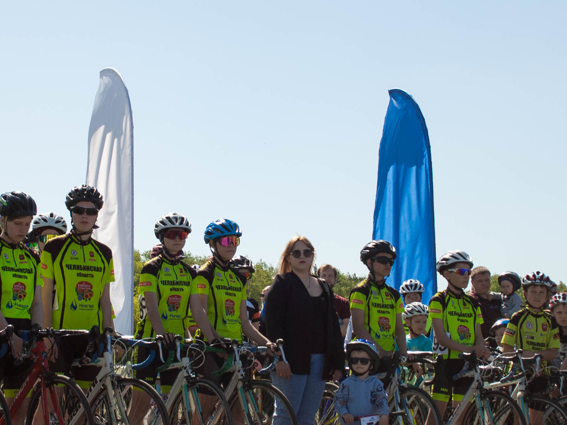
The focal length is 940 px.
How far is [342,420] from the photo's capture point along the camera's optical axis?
8324mm

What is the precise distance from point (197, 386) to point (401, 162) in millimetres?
7799

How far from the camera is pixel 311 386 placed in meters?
8.76

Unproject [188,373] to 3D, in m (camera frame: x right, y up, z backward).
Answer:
(-0.79, -1.34, -7.69)

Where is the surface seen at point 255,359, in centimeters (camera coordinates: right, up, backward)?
(-25, -132, -837)

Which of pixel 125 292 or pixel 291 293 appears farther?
pixel 125 292

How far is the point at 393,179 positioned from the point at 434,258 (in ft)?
4.84

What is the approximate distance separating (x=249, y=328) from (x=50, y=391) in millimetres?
2487

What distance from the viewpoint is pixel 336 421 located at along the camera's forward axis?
875cm

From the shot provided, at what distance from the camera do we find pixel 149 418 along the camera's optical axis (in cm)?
730

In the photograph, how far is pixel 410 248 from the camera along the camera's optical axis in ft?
46.0

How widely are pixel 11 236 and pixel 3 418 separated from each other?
1.49m

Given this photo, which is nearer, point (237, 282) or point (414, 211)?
point (237, 282)

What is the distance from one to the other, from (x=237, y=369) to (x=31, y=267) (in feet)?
6.42

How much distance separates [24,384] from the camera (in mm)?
7237

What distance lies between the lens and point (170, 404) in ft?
25.0

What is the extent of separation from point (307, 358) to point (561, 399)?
242 centimetres

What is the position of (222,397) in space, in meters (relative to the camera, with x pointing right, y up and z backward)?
(-0.50, -1.51, -7.54)

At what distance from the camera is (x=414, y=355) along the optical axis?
30.3 ft

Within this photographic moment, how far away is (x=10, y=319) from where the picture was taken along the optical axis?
7.54m

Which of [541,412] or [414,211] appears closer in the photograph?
[541,412]

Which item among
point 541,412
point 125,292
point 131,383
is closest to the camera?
point 131,383

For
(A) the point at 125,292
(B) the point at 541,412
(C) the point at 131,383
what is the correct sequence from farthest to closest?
(A) the point at 125,292, (B) the point at 541,412, (C) the point at 131,383
